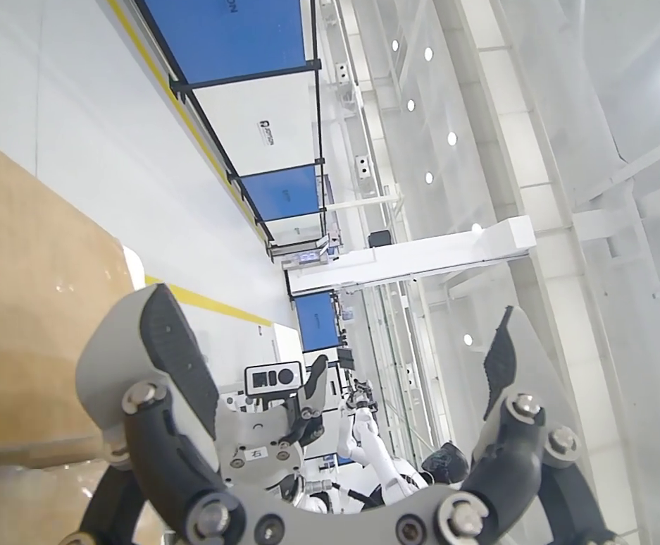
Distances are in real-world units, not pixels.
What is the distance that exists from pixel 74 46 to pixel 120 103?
345 mm

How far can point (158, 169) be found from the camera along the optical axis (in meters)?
2.18

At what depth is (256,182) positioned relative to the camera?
409.0 centimetres

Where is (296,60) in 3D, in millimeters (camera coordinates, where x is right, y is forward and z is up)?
(-257, 2586, 1589)

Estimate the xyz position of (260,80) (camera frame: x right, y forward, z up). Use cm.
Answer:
(-54.8, 270.3, 150.3)

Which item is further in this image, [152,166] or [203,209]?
[203,209]

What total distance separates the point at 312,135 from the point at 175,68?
136.6 centimetres

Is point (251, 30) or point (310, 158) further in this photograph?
point (310, 158)

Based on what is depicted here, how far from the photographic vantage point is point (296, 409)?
0.28 m

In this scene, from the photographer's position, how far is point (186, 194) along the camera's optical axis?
2.57m

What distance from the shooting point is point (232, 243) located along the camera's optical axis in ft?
12.17

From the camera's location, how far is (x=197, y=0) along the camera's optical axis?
6.697ft

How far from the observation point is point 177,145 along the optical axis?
8.319 ft

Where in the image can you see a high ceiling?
(587, 134)

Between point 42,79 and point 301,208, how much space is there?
376.0cm

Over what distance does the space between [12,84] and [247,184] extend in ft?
9.84

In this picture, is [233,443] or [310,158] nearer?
[233,443]

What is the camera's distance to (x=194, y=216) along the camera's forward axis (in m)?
2.67
